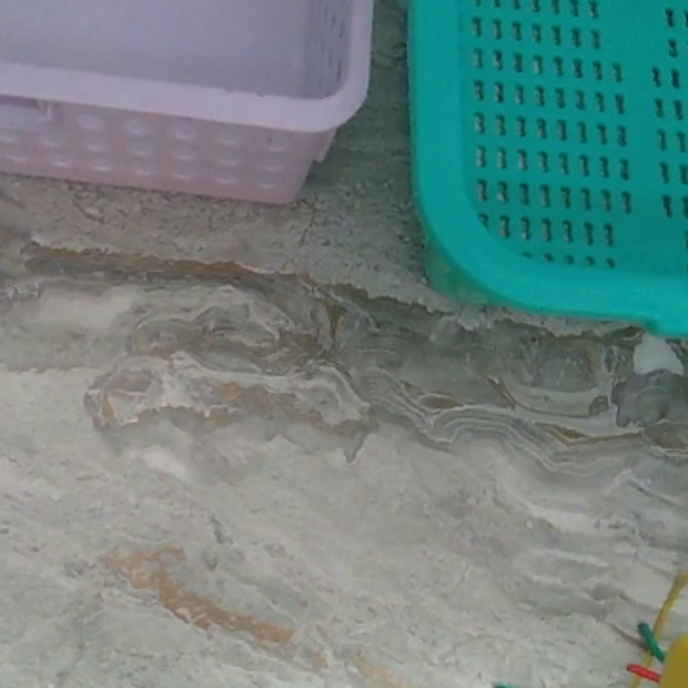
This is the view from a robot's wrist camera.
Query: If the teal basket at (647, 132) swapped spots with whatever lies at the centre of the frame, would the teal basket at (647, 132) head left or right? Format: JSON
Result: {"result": "left"}
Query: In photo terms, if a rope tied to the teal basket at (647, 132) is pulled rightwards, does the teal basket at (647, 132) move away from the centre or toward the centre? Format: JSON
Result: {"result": "away from the centre"}
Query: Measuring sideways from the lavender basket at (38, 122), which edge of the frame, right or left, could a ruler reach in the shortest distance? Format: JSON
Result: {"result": "left"}
